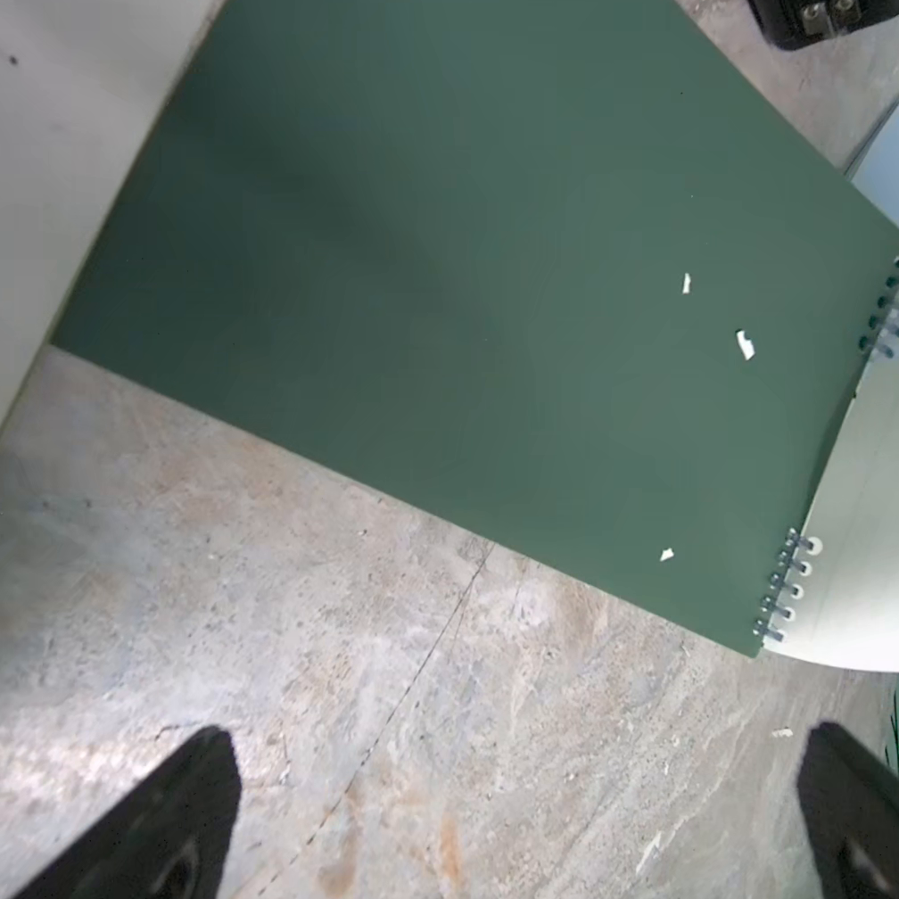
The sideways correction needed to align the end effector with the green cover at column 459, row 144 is 1.6 centimetres left.
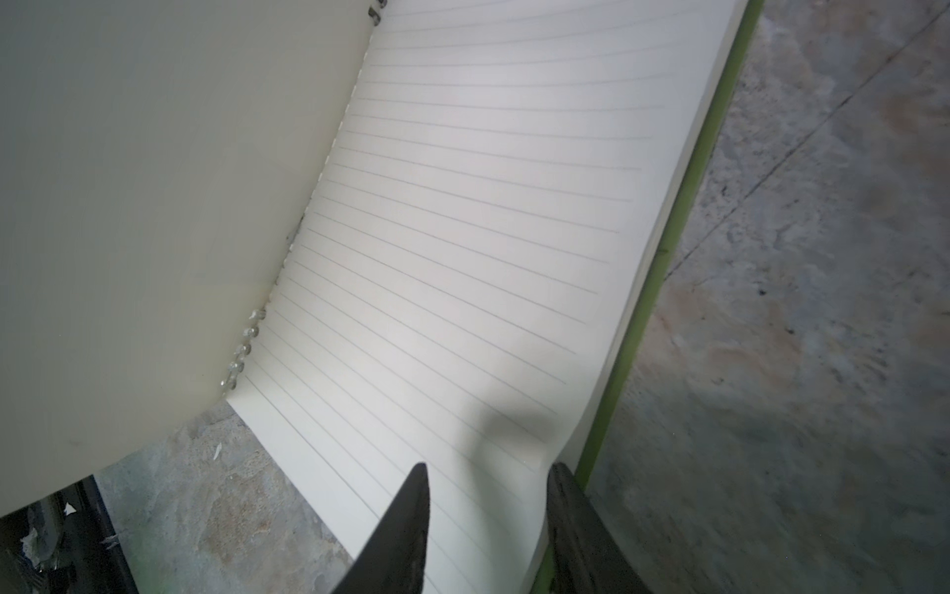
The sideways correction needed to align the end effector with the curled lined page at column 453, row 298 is 1.2 centimetres left.
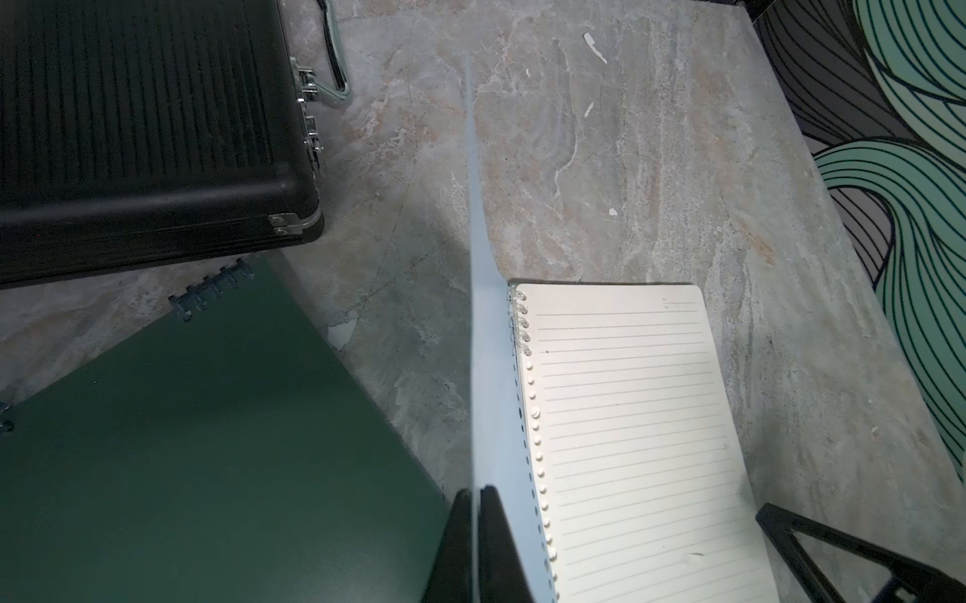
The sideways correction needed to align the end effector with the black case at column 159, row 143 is 15.2 centimetres left.
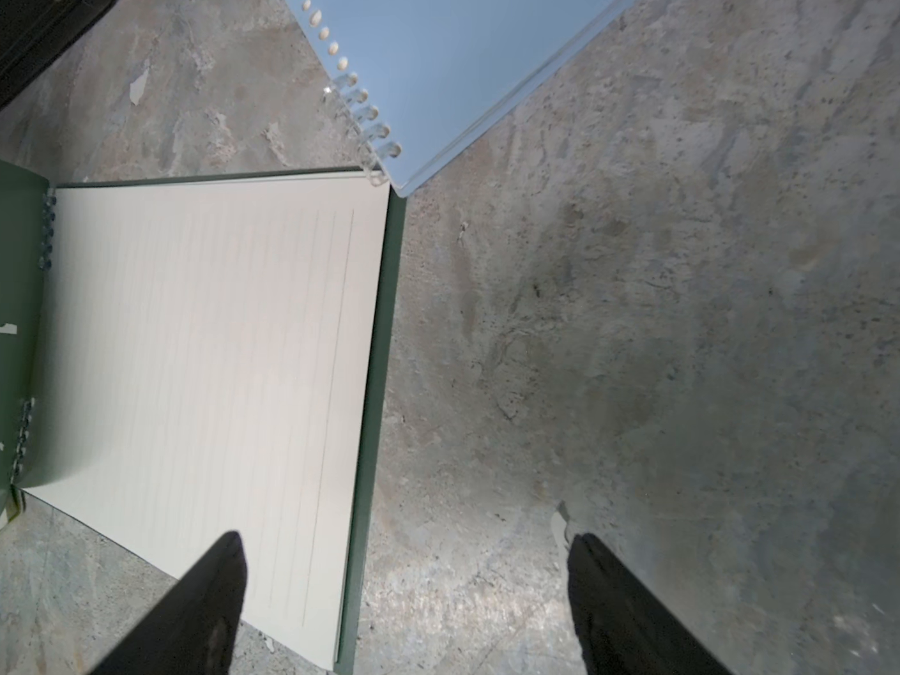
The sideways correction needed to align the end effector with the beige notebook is 9.4 centimetres left.
